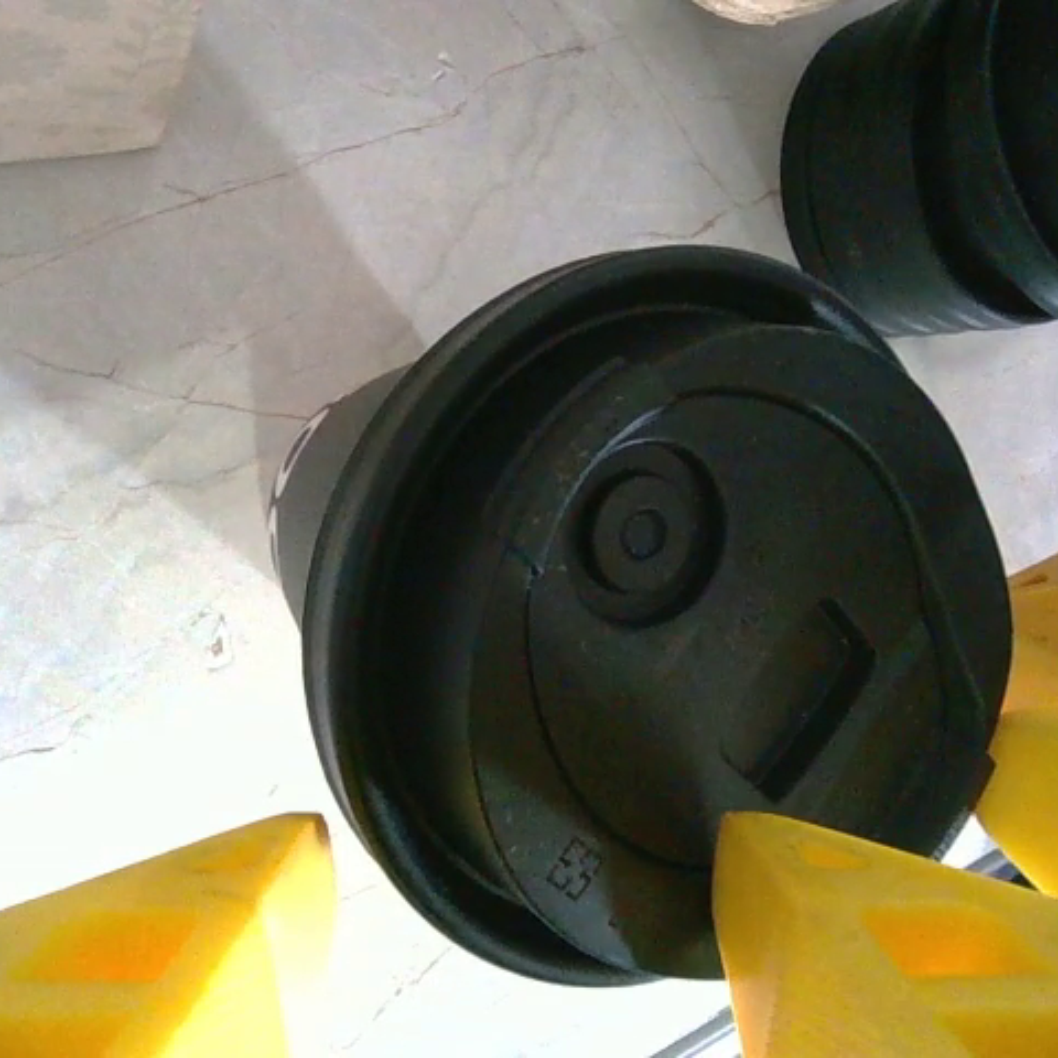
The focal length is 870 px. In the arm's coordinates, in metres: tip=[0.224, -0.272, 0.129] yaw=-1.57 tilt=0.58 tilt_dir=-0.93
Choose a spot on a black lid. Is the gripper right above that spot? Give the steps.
Black lid: pixel (704, 642)
Where the gripper would land: (521, 859)
Error right in the picture ≈ 0.016 m
Error up in the picture ≈ 0.024 m
Picture right, in the arm's axes = (cos(yaw), sin(yaw)) = (cos(-1.57), sin(-1.57)) = (0.001, -1.000)
Picture up, in the arm's axes = (-sin(yaw), cos(yaw)) = (1.000, 0.001)
Move = error right × picture right + error up × picture up = 0.016 × (0.001, -1.000) + 0.024 × (1.000, 0.001) = (0.024, -0.016) m
Goal = tip + move = (0.224, -0.272) + (0.024, -0.016) = (0.248, -0.288) m
Distance to move = √(0.024² + (-0.016)²) = 0.029 m
Lined up (within 0.02 m)? 0.029 ≥ 0.02, so no
